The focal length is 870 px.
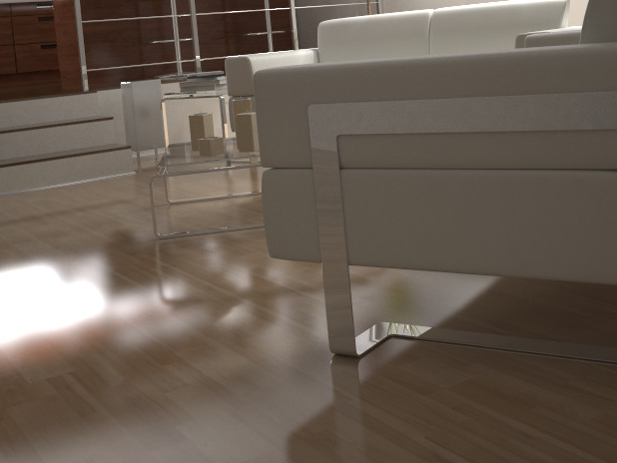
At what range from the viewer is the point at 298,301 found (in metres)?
2.19

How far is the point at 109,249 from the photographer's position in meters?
2.97

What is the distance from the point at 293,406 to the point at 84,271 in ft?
4.25

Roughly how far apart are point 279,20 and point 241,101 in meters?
4.33

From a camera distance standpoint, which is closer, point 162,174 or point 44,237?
point 162,174

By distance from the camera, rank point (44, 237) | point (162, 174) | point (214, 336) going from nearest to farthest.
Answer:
point (214, 336)
point (162, 174)
point (44, 237)

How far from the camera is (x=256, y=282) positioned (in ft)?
7.86

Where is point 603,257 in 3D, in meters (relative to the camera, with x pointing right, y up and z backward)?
(0.48, -0.04, -1.45)

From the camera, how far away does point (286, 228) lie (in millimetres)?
1805

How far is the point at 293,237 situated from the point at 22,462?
0.62m

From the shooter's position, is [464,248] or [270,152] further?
[270,152]

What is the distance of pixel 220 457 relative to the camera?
1442 mm

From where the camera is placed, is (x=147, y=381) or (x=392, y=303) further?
(x=392, y=303)

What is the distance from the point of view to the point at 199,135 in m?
3.31

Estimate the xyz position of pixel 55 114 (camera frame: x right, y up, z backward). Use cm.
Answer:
(-145, 67, -501)

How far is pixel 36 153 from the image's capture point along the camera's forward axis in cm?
475

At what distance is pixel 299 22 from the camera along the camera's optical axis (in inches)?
293

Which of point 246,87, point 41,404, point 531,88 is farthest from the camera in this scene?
point 246,87

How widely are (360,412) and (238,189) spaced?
8.10 feet

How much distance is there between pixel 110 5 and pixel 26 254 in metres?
4.04

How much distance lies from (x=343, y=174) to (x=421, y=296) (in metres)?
0.54

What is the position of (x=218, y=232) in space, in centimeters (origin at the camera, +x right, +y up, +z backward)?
(-31, 0, -306)

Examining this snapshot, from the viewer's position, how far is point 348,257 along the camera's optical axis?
1735mm
